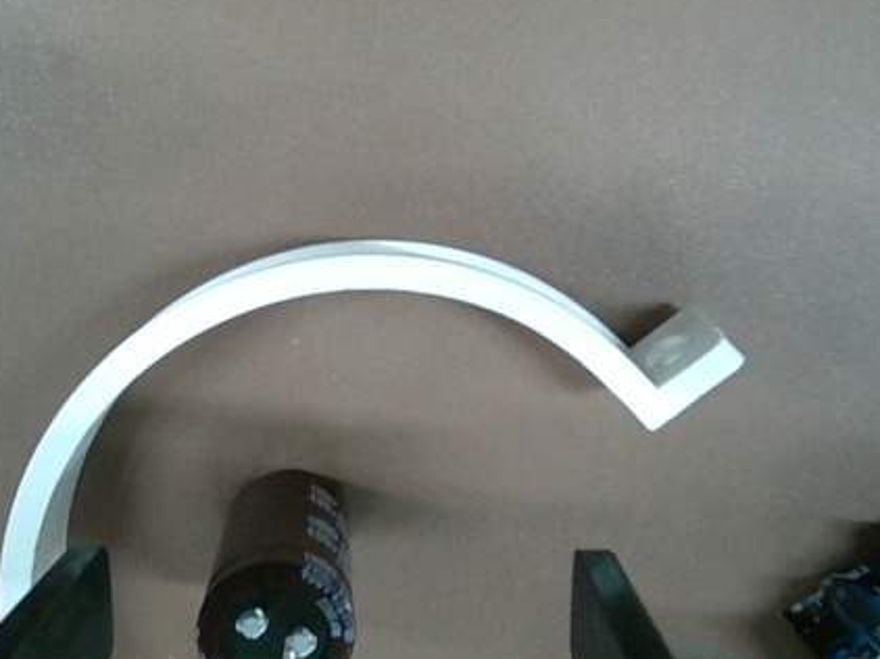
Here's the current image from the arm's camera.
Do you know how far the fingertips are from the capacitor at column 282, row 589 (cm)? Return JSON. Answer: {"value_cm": 2.0}
